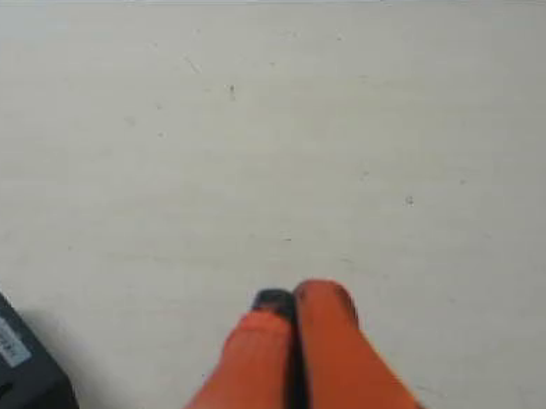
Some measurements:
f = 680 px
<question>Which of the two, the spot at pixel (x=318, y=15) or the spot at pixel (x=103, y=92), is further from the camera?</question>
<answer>spot at pixel (x=318, y=15)</answer>
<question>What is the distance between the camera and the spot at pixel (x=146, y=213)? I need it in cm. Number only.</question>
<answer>42.8</answer>
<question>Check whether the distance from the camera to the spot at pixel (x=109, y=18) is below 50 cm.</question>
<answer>nope</answer>
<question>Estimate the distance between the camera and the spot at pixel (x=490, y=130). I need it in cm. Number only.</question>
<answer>49.9</answer>
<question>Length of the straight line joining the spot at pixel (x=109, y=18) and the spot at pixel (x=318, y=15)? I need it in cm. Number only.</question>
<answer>20.3</answer>
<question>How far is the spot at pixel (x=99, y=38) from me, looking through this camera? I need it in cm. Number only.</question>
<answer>62.4</answer>
